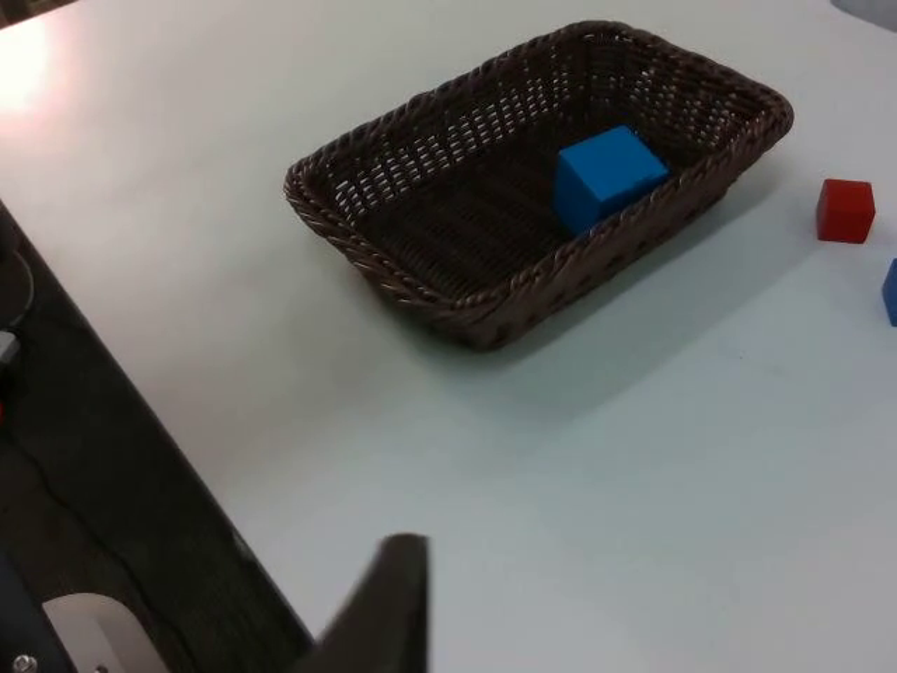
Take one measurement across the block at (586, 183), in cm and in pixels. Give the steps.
Actual size ≈ 6.8 cm
Opposite edges: (553, 205), (645, 145)
Size in pixels = √((645 − 553)² + (205 − 145)²) = 110 px
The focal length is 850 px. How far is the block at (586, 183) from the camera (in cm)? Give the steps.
Depth = focal length × actual size / size in pixels = 850 × 6.8 / 110 = 52.5 cm
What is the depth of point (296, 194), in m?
0.517
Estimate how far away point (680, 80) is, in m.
0.597
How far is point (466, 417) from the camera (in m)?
0.482
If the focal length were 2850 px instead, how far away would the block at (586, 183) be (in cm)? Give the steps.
Depth = focal length × actual size / size in pixels = 2850 × 6.8 / 110 = 176.2 cm
